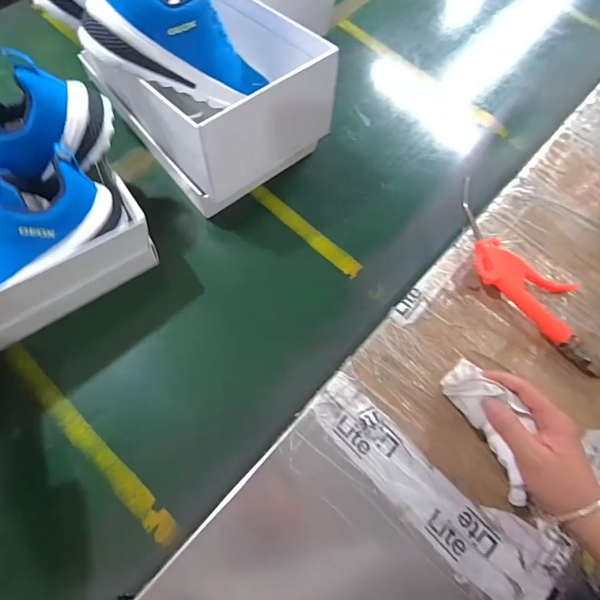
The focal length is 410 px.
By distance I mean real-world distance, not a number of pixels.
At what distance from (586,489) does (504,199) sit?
34.8cm

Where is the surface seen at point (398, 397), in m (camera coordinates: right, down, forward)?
(0.100, 0.100, 0.452)

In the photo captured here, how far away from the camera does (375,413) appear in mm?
442

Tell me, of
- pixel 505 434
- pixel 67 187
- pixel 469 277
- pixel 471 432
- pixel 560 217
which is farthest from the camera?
pixel 560 217

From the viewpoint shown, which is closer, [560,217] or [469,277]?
[469,277]

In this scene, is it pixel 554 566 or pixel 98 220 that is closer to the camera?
pixel 98 220

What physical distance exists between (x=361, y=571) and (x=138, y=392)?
281mm

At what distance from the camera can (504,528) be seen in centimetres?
43.4

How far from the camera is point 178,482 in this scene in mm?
446

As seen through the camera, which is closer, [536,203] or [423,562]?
[423,562]

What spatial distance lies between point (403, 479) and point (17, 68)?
521 mm

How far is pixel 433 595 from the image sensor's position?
1.331 feet

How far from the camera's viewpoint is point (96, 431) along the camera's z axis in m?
0.420

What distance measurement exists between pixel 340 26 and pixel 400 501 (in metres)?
0.698

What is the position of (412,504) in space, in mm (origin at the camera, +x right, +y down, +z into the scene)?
(104, 194, 422)

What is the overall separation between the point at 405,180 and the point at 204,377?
0.390 m

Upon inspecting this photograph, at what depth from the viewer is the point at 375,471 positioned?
425 mm

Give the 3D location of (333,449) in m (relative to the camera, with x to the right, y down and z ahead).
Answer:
(0.030, 0.147, 0.424)

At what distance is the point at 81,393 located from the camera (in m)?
0.423

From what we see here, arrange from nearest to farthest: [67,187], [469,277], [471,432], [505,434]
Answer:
1. [67,187]
2. [505,434]
3. [471,432]
4. [469,277]

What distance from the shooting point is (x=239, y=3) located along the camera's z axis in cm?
49.2

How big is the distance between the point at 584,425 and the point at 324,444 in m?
0.296

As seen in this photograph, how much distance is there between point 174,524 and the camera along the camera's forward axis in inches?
15.91
